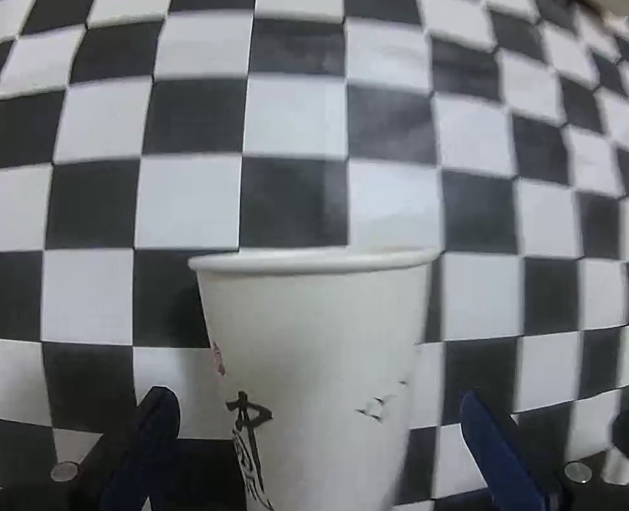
Q1. Distance of point <139, 311> from the lens? A rough figure will do.
A1. 6 inches, roughly.

Q2. Where in the image do you see the checkered desk, and how far from the camera (in inches)?
A2. <380, 134>, 6 inches

Q3. Checking: how far is point <580, 407> from my camera right now? A rough figure will do.
A3. It's 6 inches away.

